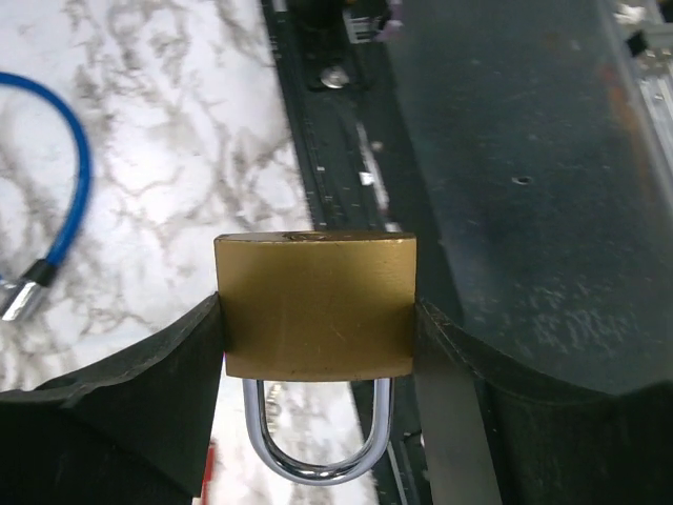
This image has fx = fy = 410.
Q1. distance from camera to point column 488, row 31, in cm?
A1. About 56.1cm.

Q2. Compared with point column 116, row 411, is point column 637, row 279 closer to the camera? Return a boolean.
A2. false

Q3. Based on this photo, what's the distance between point column 482, row 109 and point column 116, row 411, in cm?
A3. That's roughly 56.3cm.

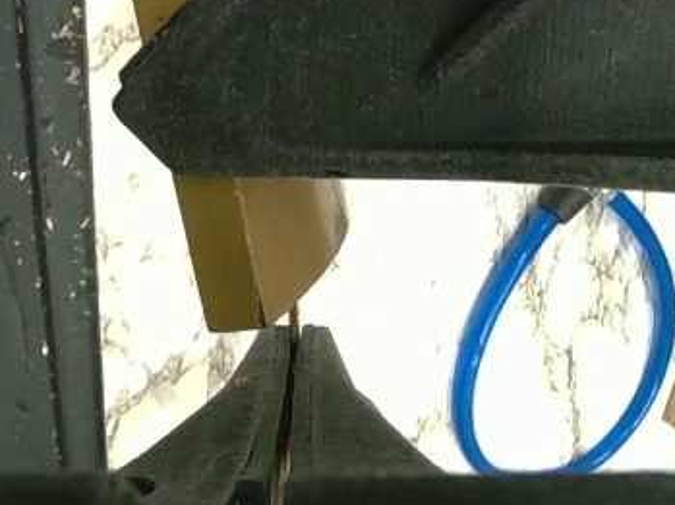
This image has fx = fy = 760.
Q4. distance from camera to point column 31, row 436, in cm?
A4. About 38.6cm.

Q5. Compared with point column 447, row 200, is point column 207, row 310 closer to the camera? Return a boolean.
A5. true

Q6. Based on this photo, what's the distance between point column 440, row 188 and point column 242, row 407, in cm?
A6. That's roughly 34.3cm.

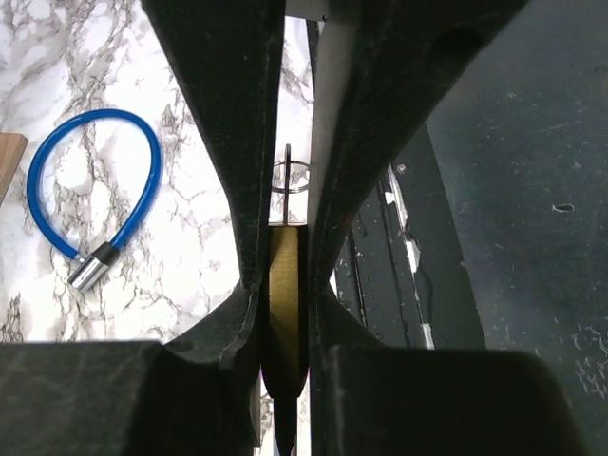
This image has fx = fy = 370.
Q7. distance from camera to point column 165, row 28, in cm?
A7. About 5.0cm.

Q8. Compared with point column 273, row 238, is point column 487, row 120 closer to the camera? Return a boolean.
A8. false

Q9. Based on this photo, what's the distance between point column 8, row 137 and point column 286, row 426, in cm?
A9. That's roughly 59.4cm.

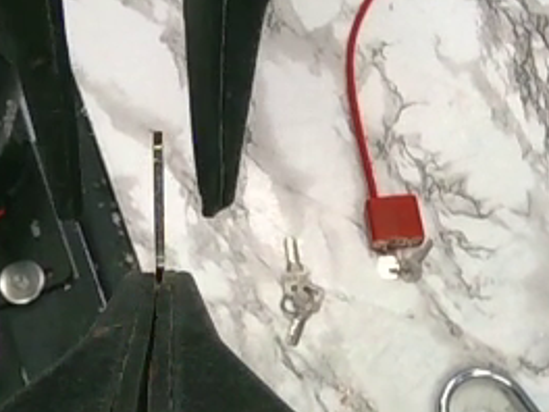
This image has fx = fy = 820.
Q10. distance from camera to point column 138, row 229, in cm?
A10. About 54.5cm.

Q11. Compared with point column 190, row 80, is point column 48, row 38 closer to the camera? Return a boolean.
A11. true

Q12. Based on this photo, what's the distance between point column 495, row 288 and point column 294, row 348, in cm?
A12. That's roughly 13.4cm.

